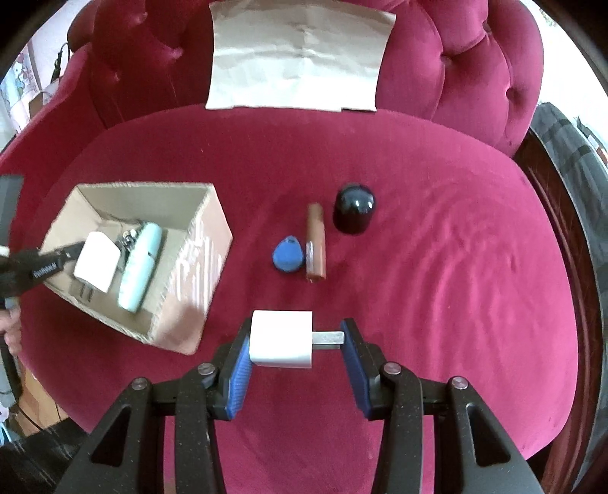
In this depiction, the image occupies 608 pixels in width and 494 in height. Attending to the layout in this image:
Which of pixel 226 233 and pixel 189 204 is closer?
pixel 189 204

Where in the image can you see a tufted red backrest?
(475, 68)

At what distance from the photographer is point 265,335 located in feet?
0.328

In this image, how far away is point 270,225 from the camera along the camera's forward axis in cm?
22.7

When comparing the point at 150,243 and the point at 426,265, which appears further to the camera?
the point at 426,265

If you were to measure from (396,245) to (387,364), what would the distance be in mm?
165

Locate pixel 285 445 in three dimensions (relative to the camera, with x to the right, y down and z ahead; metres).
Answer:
(-0.012, 0.143, 0.143)

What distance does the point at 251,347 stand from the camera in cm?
9.7

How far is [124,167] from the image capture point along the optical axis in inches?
11.05

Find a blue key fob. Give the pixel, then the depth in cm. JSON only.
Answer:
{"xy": [289, 258], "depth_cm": 20.9}

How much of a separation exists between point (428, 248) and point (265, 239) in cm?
16.7

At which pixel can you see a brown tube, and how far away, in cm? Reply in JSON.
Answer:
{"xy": [316, 243], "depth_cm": 20.3}

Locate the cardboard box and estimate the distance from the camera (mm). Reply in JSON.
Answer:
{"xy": [198, 266], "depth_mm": 158}

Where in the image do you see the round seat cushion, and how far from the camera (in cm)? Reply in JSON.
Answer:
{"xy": [437, 284], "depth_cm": 20.2}

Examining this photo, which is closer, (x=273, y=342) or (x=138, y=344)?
(x=273, y=342)

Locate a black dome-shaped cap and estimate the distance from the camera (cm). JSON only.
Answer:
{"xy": [353, 208], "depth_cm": 19.7}

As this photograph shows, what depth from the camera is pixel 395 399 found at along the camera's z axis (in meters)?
0.060

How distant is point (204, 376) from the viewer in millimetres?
71

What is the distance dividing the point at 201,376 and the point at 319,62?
18.47 inches

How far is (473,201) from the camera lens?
0.250 m

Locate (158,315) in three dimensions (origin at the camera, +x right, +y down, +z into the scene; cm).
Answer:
(-8.2, 3.0, 11.5)

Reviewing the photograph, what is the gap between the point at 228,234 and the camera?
0.686ft

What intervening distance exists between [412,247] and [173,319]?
0.722ft
